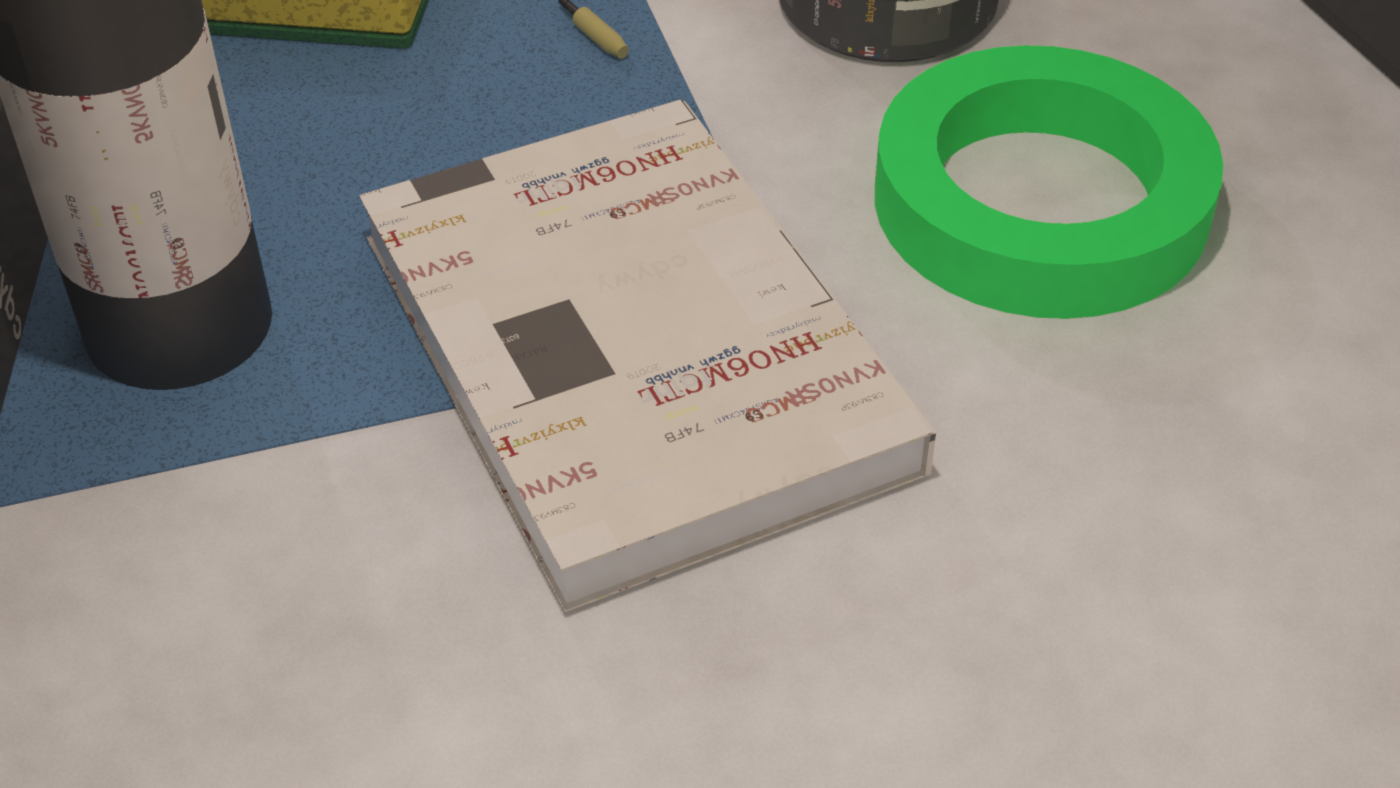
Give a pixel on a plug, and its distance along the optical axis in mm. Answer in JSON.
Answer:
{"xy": [596, 29], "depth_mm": 714}

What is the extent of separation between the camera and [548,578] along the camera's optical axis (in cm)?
54.4

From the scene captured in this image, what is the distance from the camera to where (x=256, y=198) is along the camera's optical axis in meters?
0.659

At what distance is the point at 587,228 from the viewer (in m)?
0.619

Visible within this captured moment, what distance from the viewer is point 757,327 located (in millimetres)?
588

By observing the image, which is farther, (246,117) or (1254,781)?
(246,117)

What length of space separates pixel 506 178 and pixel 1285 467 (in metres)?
0.266

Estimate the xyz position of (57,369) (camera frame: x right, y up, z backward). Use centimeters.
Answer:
(-20.3, 0.8, -60.3)

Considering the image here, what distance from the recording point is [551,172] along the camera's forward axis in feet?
2.094

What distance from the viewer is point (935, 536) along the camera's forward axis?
55.8cm

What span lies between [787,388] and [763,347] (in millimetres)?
19

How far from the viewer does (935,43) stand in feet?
2.315

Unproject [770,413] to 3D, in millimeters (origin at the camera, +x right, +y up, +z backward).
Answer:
(21, -6, -563)

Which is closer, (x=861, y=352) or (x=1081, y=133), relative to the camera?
(x=861, y=352)

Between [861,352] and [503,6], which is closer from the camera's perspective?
[861,352]

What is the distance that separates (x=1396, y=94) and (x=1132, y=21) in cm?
10.1

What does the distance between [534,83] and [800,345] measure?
18.2 centimetres

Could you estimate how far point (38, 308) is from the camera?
62.2 cm
